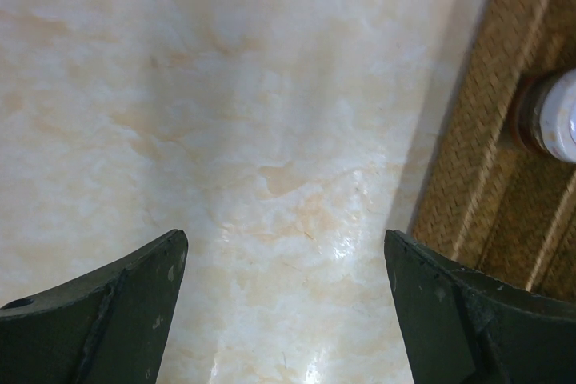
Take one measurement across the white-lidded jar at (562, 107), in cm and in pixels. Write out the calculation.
Real size ≈ 5.4 cm
Edge pixels: (562, 74), (562, 160)
Apparent size = 160 − 74 = 86 px
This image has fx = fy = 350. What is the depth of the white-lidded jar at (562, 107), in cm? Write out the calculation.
Depth = focal length × real size ÷ apparent size = 350 × 5.4 ÷ 86 = 22.0 cm
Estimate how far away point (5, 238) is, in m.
0.280
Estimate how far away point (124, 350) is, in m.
0.091
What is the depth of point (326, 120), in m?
0.289
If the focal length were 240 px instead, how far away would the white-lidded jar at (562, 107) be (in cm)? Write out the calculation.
Depth = focal length × real size ÷ apparent size = 240 × 5.4 ÷ 86 = 15.1 cm
